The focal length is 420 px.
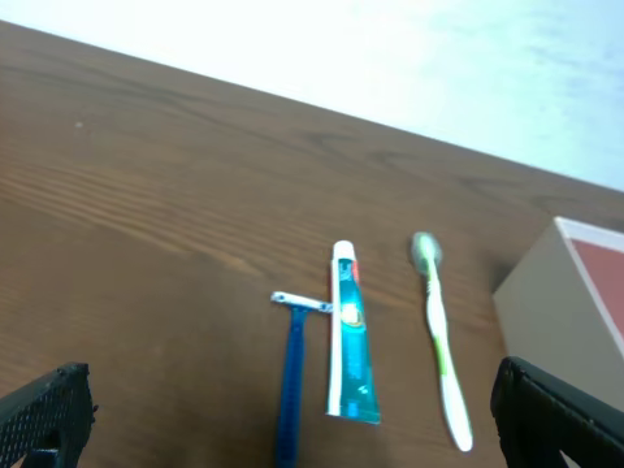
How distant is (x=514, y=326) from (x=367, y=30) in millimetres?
397

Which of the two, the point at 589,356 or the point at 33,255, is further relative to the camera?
the point at 33,255

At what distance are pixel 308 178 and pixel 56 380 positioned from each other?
1.268ft

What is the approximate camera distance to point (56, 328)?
0.820ft

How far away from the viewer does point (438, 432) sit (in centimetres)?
26.8

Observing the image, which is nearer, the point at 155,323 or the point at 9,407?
the point at 9,407

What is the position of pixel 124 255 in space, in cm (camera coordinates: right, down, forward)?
(-14.1, 1.6, 30.8)

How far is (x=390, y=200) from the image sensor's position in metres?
0.458

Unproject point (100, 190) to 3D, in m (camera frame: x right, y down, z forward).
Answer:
(-0.184, -0.038, 0.354)

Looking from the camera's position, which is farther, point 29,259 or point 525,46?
point 525,46

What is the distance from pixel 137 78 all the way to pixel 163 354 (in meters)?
0.414

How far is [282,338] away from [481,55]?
452 mm

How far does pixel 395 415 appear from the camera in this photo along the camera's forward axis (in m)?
0.268

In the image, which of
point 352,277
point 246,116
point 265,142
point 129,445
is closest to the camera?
point 129,445

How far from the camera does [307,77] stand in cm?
58.1

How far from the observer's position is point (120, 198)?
35.4 cm

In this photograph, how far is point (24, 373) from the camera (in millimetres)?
225

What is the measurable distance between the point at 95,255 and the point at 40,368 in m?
0.094

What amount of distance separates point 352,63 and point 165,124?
26.1 centimetres

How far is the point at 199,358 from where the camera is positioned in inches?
10.31

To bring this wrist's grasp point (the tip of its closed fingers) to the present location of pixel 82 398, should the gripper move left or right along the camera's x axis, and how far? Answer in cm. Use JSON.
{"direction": "left", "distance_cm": 4.3}

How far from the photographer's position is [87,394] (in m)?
0.092

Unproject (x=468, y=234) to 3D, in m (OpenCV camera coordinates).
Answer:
(0.161, 0.001, 0.447)

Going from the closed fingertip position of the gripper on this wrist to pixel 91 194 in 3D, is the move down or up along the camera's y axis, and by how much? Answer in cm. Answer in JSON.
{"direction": "up", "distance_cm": 6.8}

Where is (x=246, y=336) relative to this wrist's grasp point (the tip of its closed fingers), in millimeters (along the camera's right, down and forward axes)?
(-38, 35, 189)

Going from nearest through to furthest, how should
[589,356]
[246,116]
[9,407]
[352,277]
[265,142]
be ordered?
[9,407], [589,356], [352,277], [265,142], [246,116]

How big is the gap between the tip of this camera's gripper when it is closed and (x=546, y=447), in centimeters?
5.4
